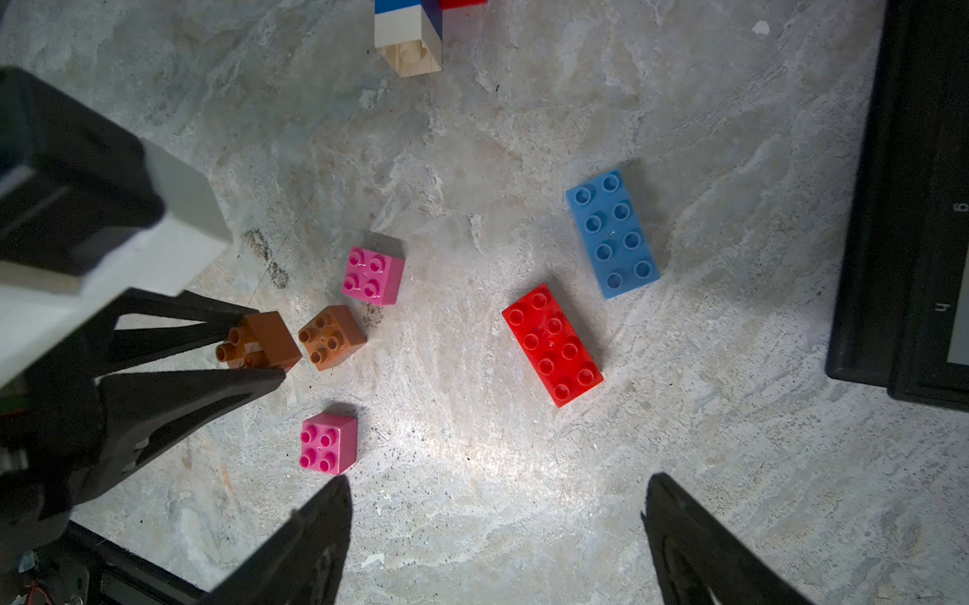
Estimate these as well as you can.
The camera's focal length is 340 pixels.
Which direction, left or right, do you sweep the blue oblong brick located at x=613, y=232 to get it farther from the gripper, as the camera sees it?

Right.

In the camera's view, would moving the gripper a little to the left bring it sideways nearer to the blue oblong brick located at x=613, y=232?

No.

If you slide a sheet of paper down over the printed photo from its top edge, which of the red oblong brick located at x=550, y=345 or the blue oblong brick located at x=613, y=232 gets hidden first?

The blue oblong brick.

